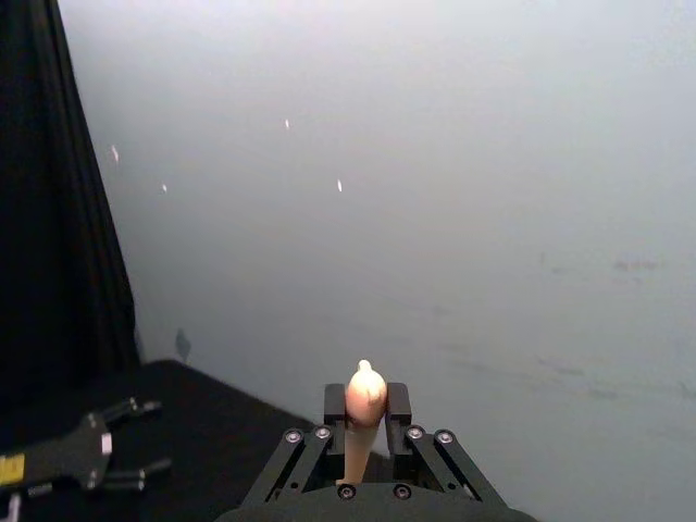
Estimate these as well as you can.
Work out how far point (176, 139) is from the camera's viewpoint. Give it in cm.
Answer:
72.2
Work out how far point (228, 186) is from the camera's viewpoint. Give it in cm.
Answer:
65.8
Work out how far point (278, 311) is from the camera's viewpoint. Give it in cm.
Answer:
65.1
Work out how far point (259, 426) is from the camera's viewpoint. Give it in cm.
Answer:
65.4
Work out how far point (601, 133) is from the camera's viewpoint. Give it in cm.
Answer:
33.1
